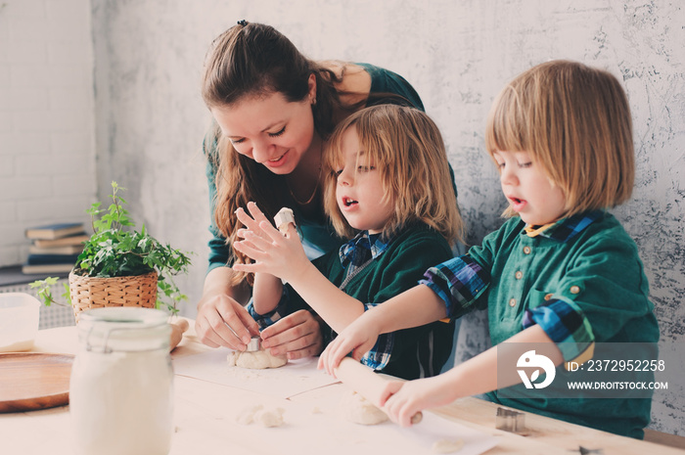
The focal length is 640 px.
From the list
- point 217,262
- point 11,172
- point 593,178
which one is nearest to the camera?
point 593,178

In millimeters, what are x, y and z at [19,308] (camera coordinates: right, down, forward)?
(-636, 160, 1266)

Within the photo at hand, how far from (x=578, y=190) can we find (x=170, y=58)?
214 cm

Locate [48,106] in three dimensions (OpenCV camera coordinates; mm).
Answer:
(-1410, -582, 3088)

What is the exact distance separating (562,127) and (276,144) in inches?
25.3

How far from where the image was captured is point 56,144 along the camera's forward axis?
312 centimetres

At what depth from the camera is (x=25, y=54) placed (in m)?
3.01

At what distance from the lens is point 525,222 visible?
1175 millimetres

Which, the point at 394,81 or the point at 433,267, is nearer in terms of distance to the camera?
the point at 433,267

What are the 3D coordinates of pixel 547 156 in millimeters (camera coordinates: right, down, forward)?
(317, -110, 996)

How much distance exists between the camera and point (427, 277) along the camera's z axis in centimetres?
120

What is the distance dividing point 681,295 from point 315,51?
4.24ft

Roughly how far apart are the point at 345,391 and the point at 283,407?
10cm

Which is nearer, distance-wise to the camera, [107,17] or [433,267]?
[433,267]

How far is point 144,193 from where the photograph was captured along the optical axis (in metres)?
2.97

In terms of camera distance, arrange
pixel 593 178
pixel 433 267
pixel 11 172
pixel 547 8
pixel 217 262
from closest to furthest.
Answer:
pixel 593 178 → pixel 433 267 → pixel 547 8 → pixel 217 262 → pixel 11 172

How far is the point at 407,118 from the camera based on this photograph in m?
1.34

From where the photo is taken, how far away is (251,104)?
52.9 inches

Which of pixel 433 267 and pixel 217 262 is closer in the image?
pixel 433 267

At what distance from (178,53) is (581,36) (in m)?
1.80

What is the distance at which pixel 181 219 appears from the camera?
276 centimetres

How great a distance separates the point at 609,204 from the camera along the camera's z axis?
1.04m

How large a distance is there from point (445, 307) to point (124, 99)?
7.68 ft
